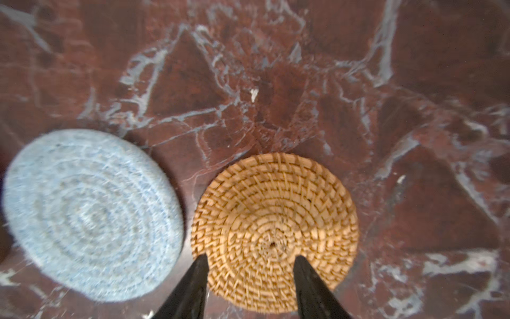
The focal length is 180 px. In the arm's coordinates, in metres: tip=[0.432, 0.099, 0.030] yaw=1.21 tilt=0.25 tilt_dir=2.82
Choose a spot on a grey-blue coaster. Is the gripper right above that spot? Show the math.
Grey-blue coaster: at (93, 207)
Where the gripper would land: (246, 238)
Offset right in the image ≈ -0.091 m
Offset up in the image ≈ 0.021 m
Image right, in the arm's axes = (cos(yaw), sin(yaw)) = (cos(1.21), sin(1.21)) = (0.353, 0.936)
Image up, in the arm's axes = (-sin(yaw), cos(yaw)) = (-0.936, 0.353)
Move = offset right × image right + offset up × image up = -0.091 × (0.353, 0.936) + 0.021 × (-0.936, 0.353) = (-0.052, -0.078) m
Goal = tip + move = (0.432, 0.099) + (-0.052, -0.078) = (0.380, 0.021) m
Length of the move = √((-0.052)² + (-0.078)²) = 0.094 m
Lined up (within 0.02 m)? 0.094 ≥ 0.02, so no
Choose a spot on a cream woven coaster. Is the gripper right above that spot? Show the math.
Cream woven coaster: at (277, 208)
Where the gripper would land: (246, 238)
Offset right in the image ≈ 0.019 m
Offset up in the image ≈ 0.019 m
Image right, in the arm's axes = (cos(yaw), sin(yaw)) = (cos(1.21), sin(1.21)) = (0.353, 0.936)
Image up, in the arm's axes = (-sin(yaw), cos(yaw)) = (-0.936, 0.353)
Move = offset right × image right + offset up × image up = 0.019 × (0.353, 0.936) + 0.019 × (-0.936, 0.353) = (-0.011, 0.024) m
Goal = tip + move = (0.432, 0.099) + (-0.011, 0.024) = (0.421, 0.123) m
Length of the move = √((-0.011)² + 0.024²) = 0.026 m
Lined up (within 0.02 m)? 0.026 ≥ 0.02, so no
